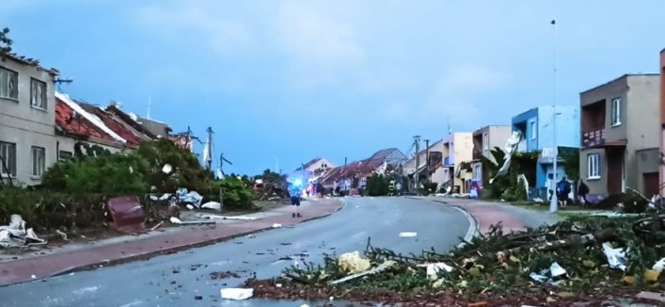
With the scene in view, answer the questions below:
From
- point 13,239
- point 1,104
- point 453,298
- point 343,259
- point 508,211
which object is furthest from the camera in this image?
point 508,211

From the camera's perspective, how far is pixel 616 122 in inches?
1911

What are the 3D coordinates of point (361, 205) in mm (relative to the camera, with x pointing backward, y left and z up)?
(-55368, -1919, -3418)

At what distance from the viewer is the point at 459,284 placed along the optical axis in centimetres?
1321

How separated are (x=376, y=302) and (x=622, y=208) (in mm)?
11994

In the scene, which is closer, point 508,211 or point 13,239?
point 13,239

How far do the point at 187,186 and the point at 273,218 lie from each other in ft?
14.5

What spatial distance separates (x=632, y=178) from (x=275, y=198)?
29.2 meters

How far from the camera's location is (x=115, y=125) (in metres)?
51.5

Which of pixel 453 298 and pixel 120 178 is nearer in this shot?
pixel 453 298

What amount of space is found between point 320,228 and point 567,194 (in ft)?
78.4

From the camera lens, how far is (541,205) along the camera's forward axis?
47597mm

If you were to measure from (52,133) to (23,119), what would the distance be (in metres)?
3.11

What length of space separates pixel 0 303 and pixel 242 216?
26390 mm

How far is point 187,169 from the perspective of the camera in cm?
3968

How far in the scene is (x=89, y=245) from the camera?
22.6 m

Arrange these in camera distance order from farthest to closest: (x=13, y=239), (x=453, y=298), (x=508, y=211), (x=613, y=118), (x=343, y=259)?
(x=613, y=118)
(x=508, y=211)
(x=13, y=239)
(x=343, y=259)
(x=453, y=298)

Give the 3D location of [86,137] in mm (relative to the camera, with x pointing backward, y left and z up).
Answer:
(-40646, 11640, 715)

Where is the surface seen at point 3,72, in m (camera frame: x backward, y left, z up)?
(-32.55, 12.37, 3.04)

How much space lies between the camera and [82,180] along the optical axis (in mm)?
28503

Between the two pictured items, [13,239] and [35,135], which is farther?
[35,135]

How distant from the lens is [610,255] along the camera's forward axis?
1444 centimetres

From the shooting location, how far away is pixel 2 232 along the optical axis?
2108cm
